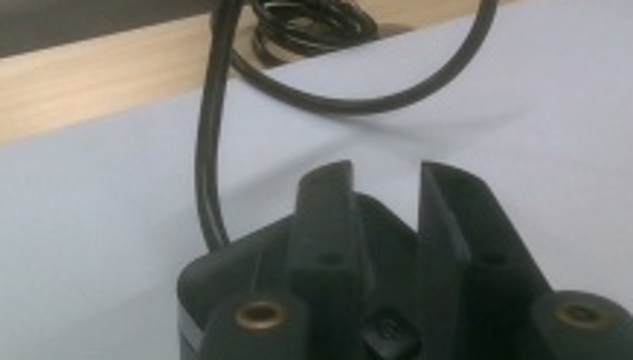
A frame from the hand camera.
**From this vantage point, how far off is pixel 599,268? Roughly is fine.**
roughly 238 millimeters

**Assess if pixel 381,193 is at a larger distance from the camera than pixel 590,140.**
nope

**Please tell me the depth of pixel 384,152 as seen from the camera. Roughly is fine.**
roughly 277 millimeters

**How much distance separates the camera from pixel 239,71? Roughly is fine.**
roughly 307 millimeters

